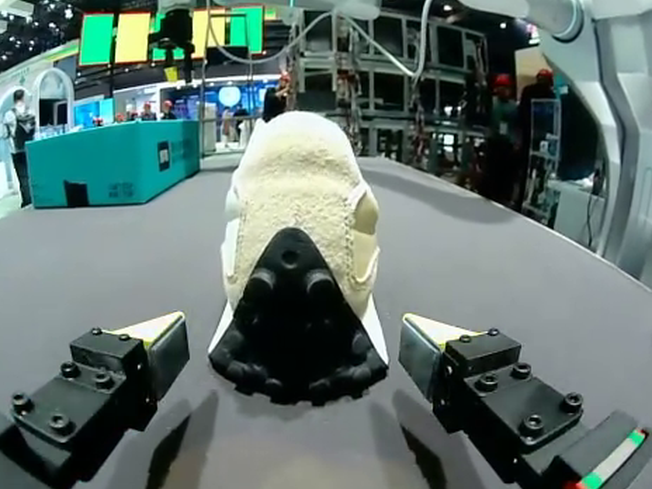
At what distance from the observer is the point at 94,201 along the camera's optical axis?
15.96 inches

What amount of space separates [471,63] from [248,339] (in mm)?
3119

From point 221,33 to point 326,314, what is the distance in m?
2.83

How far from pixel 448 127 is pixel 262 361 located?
2911mm

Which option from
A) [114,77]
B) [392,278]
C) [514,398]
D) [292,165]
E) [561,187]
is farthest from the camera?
[114,77]

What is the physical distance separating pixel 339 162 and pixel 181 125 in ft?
2.01

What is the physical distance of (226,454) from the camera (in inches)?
3.76

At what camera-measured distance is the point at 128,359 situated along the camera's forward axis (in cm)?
6.4

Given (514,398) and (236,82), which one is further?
(236,82)

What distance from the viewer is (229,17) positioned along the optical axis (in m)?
1.89

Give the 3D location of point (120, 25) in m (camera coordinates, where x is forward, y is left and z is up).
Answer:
(3.106, 3.507, 3.649)

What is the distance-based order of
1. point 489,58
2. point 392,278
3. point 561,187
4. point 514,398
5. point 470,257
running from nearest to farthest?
point 514,398 → point 392,278 → point 470,257 → point 561,187 → point 489,58

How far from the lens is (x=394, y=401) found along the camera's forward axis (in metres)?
0.13

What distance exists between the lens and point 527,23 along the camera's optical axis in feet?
6.82

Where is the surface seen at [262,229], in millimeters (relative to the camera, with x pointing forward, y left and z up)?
(104, 23, 5)

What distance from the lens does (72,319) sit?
15.2 cm

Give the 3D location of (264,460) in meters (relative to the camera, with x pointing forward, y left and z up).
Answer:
(0.096, 0.022, -0.089)

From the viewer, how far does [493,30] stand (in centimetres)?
225.2

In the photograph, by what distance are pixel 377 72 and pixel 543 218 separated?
70.19 inches

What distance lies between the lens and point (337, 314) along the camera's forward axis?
4.48 inches

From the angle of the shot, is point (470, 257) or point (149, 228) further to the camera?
point (149, 228)

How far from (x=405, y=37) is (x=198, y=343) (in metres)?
2.76

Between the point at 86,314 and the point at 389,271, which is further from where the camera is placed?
the point at 389,271
